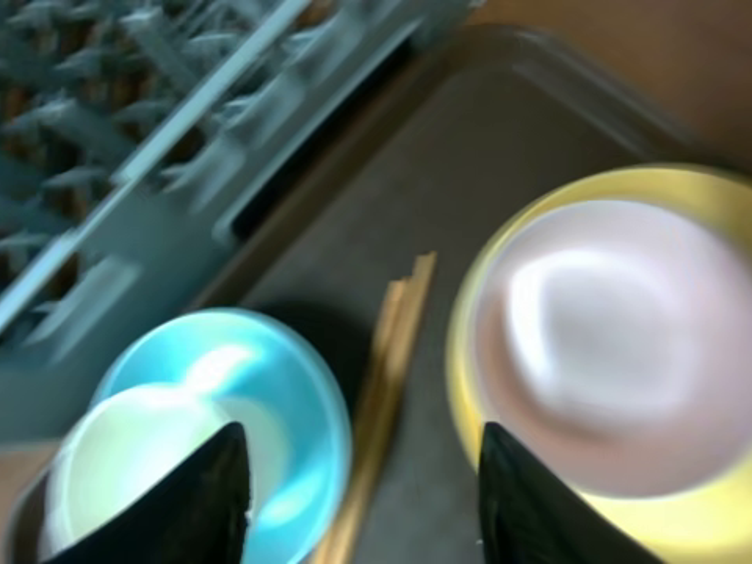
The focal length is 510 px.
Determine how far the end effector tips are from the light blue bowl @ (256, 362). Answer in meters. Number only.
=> 0.180
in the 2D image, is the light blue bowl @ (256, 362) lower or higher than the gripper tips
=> higher
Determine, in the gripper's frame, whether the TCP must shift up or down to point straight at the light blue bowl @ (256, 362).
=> down
